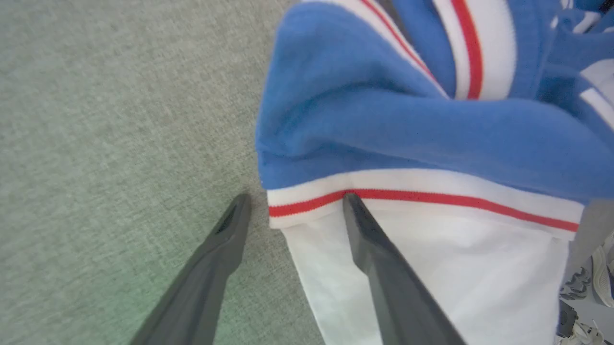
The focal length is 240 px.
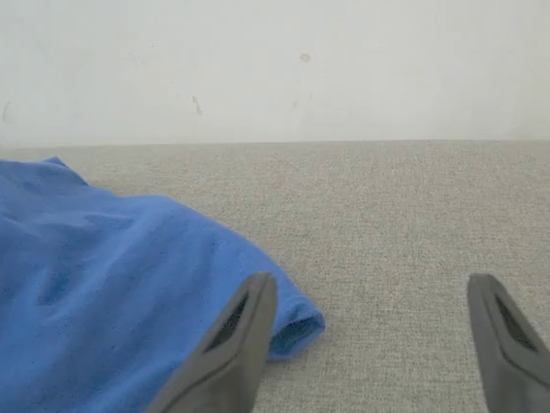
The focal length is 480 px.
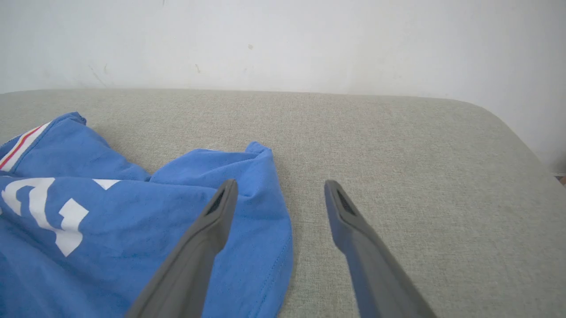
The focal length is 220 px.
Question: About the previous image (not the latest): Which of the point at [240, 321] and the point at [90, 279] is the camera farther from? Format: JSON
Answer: {"value": "point at [90, 279]"}

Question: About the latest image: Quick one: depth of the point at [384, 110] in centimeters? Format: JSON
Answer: {"value_cm": 35.6}

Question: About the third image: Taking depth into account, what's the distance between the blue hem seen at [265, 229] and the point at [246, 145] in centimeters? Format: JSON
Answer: {"value_cm": 12.8}

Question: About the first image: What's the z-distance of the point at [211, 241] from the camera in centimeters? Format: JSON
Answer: {"value_cm": 7.3}

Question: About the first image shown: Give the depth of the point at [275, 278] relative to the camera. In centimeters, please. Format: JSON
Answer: {"value_cm": 9.3}

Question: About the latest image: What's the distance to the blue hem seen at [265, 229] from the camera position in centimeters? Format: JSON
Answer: {"value_cm": 18.0}

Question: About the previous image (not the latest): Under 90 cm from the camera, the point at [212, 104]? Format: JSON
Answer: {"value": true}

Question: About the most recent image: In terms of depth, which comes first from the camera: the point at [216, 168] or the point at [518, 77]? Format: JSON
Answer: {"value": "point at [216, 168]"}

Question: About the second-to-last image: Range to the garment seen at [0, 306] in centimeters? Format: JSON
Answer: {"value_cm": 19.3}

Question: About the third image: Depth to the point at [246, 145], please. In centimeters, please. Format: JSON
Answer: {"value_cm": 27.8}

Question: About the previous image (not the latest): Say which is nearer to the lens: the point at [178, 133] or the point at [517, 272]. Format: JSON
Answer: {"value": "point at [517, 272]"}

